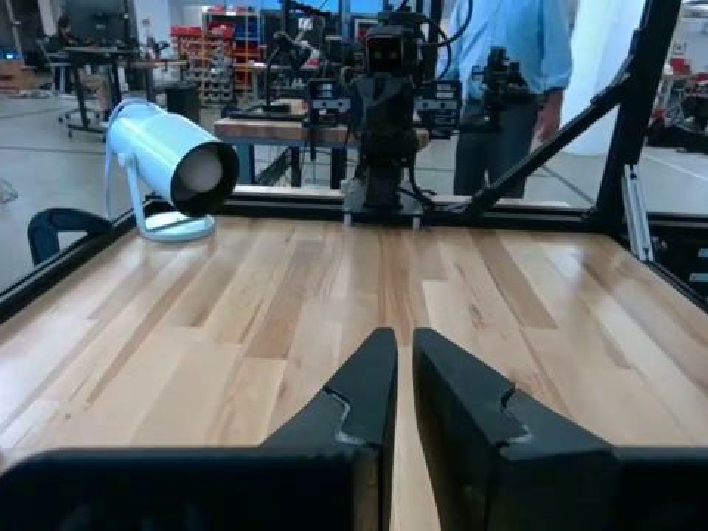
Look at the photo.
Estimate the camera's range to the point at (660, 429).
34.9 centimeters.
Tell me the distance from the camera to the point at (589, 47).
445.0 centimeters.
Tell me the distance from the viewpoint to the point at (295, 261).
61.5 centimeters.
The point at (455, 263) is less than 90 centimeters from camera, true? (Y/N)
Y.
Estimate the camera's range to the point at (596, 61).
443.9 centimeters.
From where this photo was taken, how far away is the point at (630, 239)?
68.7 centimeters.
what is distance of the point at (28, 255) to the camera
271.4 centimeters.
